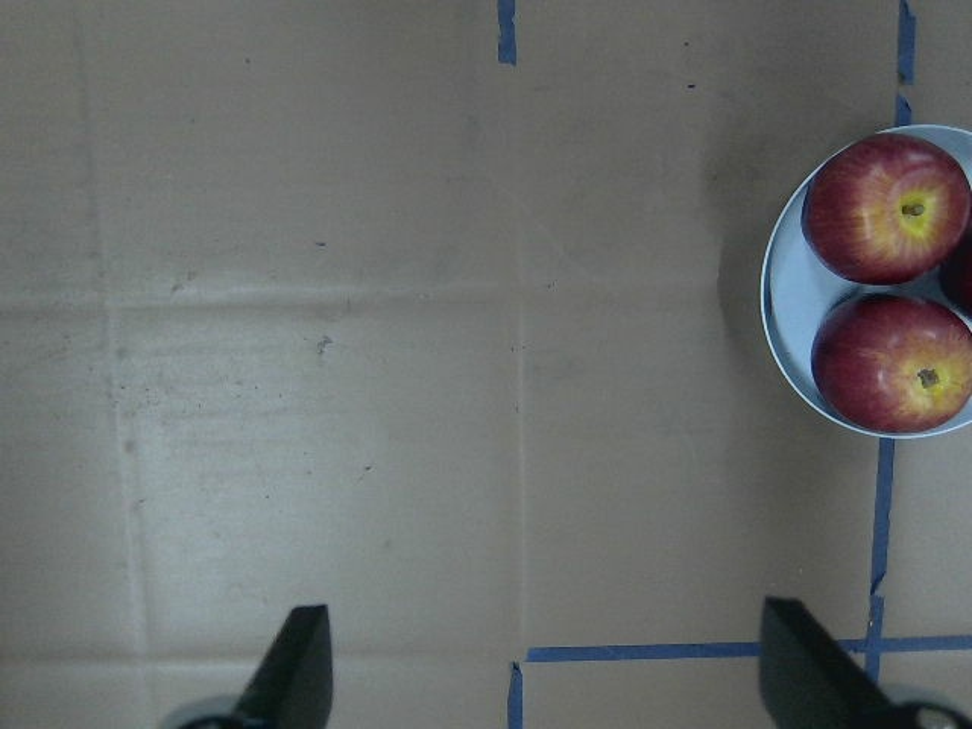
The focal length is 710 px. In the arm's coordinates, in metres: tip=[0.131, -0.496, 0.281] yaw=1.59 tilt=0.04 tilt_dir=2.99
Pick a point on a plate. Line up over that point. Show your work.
Plate: pixel (798, 289)
Where the gripper would land: (506, 424)
Gap right in the picture ≈ 0.178 m
Gap up in the picture ≈ 0.081 m
Picture right, in the arm's axes = (cos(yaw), sin(yaw)) = (cos(1.59), sin(1.59)) = (-0.019, 1.000)
Picture up, in the arm's axes = (-sin(yaw), cos(yaw)) = (-1.000, -0.019)
Move = gap right * picture right + gap up * picture up = 0.178 * (-0.019, 1.000) + 0.081 * (-1.000, -0.019) = (-0.084, 0.176) m
Target = tip + move = (0.131, -0.496) + (-0.084, 0.176) = (0.047, -0.320) m
Distance to move = sqrt((-0.084)^2 + 0.176^2) = 0.195 m
Lined up to begin with (within 0.02 m)? 0.195 >= 0.02, so no
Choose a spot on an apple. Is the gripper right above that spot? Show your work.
Apple: pixel (889, 201)
Where the gripper would land: (506, 424)
Gap right in the picture ≈ 0.195 m
Gap up in the picture ≈ 0.123 m
Picture right, in the arm's axes = (cos(yaw), sin(yaw)) = (cos(1.59), sin(1.59)) = (-0.019, 1.000)
Picture up, in the arm's axes = (-sin(yaw), cos(yaw)) = (-1.000, -0.019)
Move = gap right * picture right + gap up * picture up = 0.195 * (-0.019, 1.000) + 0.123 * (-1.000, -0.019) = (-0.127, 0.193) m
Target = tip + move = (0.131, -0.496) + (-0.127, 0.193) = (0.004, -0.303) m
Distance to move = sqrt((-0.127)^2 + 0.193^2) = 0.231 m
Lined up (within 0.02 m)? 0.231 >= 0.02, so no
